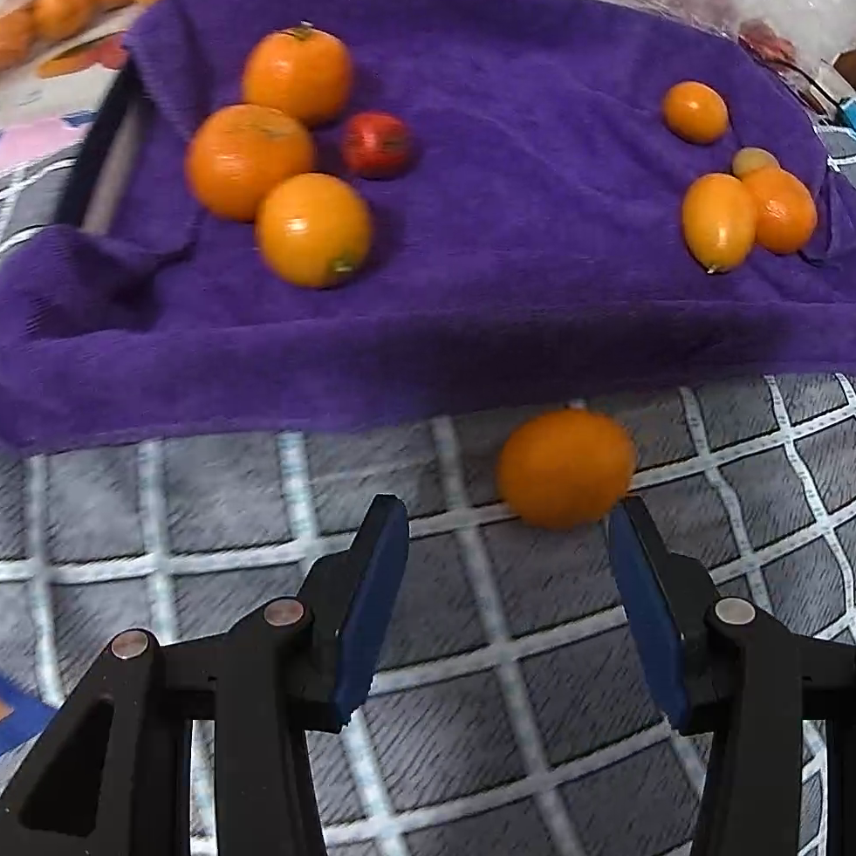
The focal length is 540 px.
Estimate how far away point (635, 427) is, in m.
0.168
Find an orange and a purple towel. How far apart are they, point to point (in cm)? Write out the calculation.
Orange: pixel (568, 466), depth ≈ 13.0 cm
Purple towel: pixel (529, 269), depth ≈ 17.9 cm
Gap across the image ≈ 5.8 cm
Depth gap = 17.9 - 13.0 = 4.9 cm
Distance = √(gap across the image² + depth gap²) = √(5.8² + 4.9²) = 7.6 cm
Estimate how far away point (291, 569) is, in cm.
12.3
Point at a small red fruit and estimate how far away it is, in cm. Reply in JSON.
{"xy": [374, 139], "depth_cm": 16.7}
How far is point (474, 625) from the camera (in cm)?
12.8
